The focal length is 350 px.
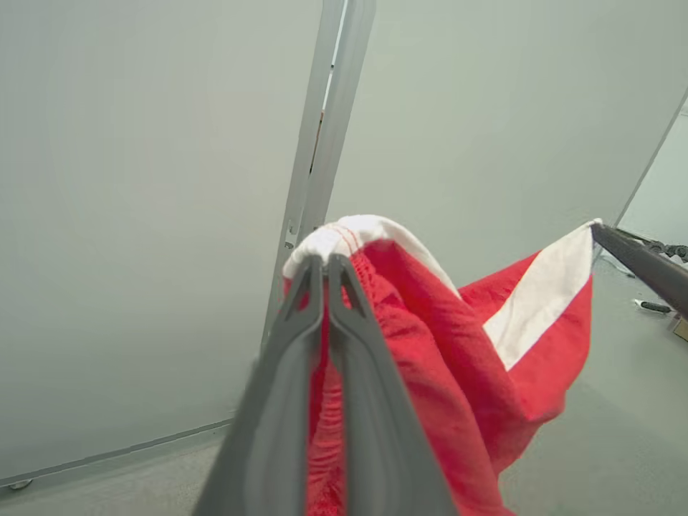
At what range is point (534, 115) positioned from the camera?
0.746 m

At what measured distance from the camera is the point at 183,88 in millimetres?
399

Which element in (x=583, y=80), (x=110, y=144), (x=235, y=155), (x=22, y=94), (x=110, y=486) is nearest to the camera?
(x=22, y=94)

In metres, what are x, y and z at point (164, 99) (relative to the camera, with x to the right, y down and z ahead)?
(-0.214, -0.190, 0.395)

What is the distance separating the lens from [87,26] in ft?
1.062

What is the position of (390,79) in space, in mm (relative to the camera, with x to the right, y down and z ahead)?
(72, -278, 542)

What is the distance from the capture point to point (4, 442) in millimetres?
491

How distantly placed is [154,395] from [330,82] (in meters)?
0.601

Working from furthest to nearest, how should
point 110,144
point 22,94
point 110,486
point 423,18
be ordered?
point 110,486 > point 423,18 > point 110,144 > point 22,94

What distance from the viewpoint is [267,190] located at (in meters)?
0.525

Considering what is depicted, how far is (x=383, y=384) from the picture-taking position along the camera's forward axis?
6.7 centimetres

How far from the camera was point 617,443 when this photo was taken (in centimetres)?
103.4

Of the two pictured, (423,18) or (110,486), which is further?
(110,486)

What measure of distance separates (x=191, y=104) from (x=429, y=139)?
0.410m

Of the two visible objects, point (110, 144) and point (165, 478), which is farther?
point (165, 478)

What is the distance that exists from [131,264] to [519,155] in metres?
0.785

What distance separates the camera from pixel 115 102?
36.9 cm

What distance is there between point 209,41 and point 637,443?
55.79 inches

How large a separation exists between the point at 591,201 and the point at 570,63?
459 mm

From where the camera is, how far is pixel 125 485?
0.603 metres

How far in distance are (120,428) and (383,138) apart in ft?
2.259

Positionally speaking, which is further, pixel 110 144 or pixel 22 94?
pixel 110 144

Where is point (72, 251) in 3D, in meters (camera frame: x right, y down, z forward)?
(-0.350, -0.007, 0.418)
